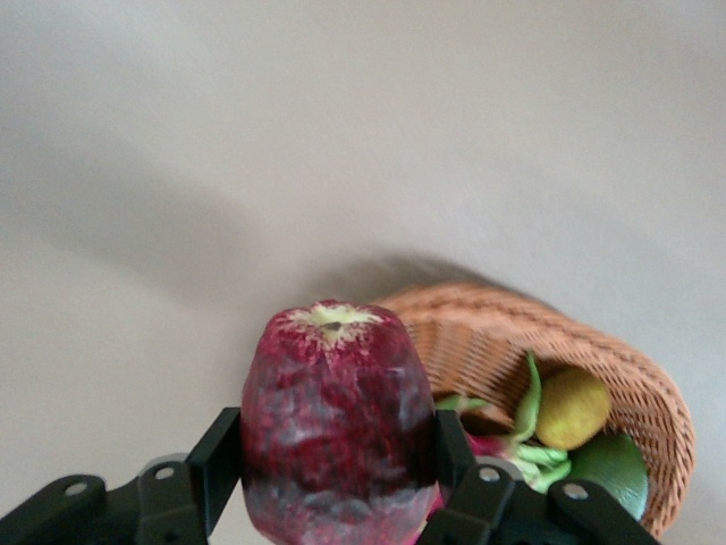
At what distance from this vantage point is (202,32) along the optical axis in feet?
0.912

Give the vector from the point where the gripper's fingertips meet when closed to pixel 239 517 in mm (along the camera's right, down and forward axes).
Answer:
(-100, 146, 215)

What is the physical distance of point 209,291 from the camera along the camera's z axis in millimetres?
323

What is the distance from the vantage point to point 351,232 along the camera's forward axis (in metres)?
0.327

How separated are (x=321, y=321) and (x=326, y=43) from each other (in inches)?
8.91

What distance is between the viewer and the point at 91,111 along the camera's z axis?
11.05 inches

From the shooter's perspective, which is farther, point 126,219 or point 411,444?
point 126,219

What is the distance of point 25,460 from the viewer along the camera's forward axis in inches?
13.26

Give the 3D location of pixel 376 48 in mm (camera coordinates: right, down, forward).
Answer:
(6, -155, 296)

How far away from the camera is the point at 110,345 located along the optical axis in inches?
12.72

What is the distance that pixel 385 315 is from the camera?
149mm

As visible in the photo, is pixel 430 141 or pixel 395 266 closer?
pixel 430 141

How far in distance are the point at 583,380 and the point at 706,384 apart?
17.1 centimetres

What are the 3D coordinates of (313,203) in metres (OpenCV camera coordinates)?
(-0.038, -0.053, 0.317)

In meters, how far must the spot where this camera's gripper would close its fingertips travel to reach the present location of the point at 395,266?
0.191

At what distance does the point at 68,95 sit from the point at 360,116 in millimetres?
187

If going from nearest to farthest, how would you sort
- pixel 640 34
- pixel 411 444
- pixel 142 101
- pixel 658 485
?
pixel 411 444
pixel 142 101
pixel 640 34
pixel 658 485

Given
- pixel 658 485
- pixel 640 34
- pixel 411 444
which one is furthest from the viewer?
pixel 658 485

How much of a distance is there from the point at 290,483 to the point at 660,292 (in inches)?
15.00

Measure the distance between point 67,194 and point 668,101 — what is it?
1.450ft

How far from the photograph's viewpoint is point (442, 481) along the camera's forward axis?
0.134m

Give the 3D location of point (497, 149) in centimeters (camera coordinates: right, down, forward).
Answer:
(9.7, -9.5, 32.6)

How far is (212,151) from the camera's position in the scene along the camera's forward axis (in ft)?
0.977

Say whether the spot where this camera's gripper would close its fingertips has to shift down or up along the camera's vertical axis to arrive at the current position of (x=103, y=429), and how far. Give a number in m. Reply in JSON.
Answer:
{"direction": "down", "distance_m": 0.056}

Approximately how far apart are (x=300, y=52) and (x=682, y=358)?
419 millimetres

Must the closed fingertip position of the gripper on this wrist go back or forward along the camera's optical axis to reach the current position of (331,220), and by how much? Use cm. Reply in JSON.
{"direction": "forward", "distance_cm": 15.8}
